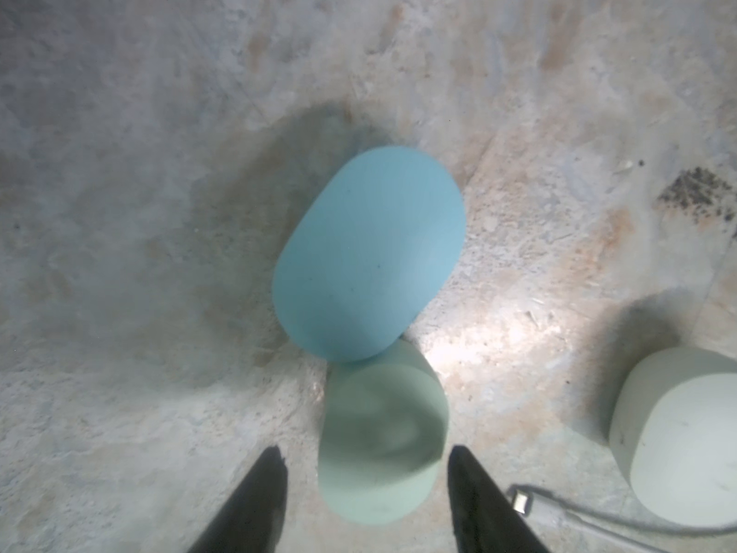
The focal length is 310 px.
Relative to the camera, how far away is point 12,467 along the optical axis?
119 mm

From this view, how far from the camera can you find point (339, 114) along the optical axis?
96 mm

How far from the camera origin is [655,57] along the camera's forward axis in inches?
3.88

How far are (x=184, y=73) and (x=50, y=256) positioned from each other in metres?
0.07

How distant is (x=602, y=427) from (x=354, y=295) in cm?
13.0

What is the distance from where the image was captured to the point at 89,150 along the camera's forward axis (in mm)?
94

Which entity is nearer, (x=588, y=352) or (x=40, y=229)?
(x=40, y=229)

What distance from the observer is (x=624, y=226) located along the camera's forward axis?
0.11m

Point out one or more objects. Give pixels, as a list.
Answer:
- cable (551, 512)

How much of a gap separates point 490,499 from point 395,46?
115 millimetres

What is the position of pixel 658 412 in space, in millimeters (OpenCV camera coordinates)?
(100, 44, 108)

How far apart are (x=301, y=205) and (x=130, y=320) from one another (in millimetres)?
72

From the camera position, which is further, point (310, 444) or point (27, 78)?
point (310, 444)

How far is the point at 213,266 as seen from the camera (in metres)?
0.10

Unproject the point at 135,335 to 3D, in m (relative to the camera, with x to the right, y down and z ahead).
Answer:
(-0.083, 0.020, 0.109)

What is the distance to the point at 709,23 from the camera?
97mm

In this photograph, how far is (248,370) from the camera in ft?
0.38

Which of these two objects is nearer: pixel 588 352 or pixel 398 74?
pixel 398 74
